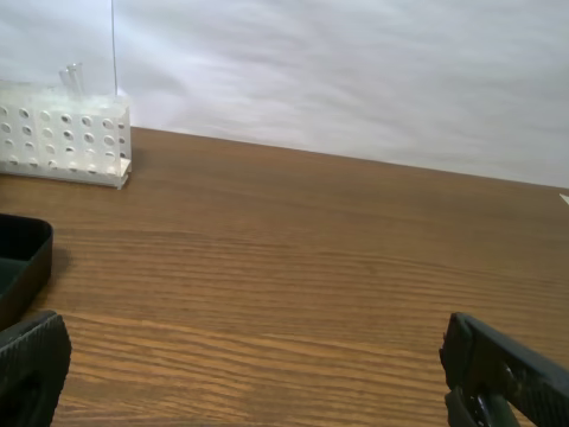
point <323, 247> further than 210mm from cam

yep

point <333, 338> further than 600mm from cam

nope

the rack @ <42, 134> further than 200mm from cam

yep

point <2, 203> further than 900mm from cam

nope

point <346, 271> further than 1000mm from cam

nope

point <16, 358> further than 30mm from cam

yep

